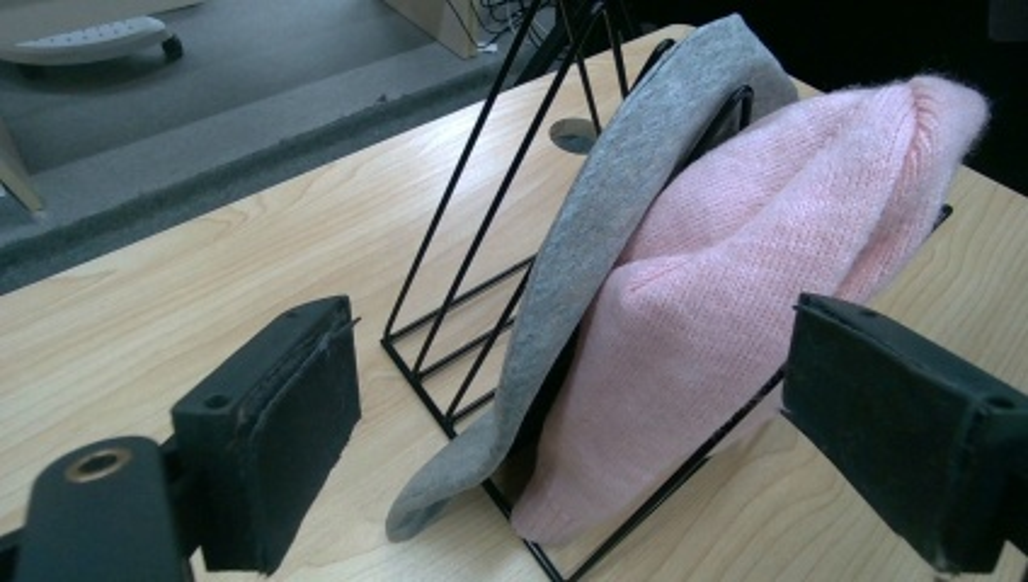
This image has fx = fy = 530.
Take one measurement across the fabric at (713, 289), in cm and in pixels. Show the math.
Physical size: about 16.8 cm
Endpoints: (539, 445), (947, 82)
Size in the image = sqrt((947 - 539)^2 + (445 - 82)^2) = 546 px
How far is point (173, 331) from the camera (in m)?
0.29
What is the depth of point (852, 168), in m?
0.12
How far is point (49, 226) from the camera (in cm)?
107.0
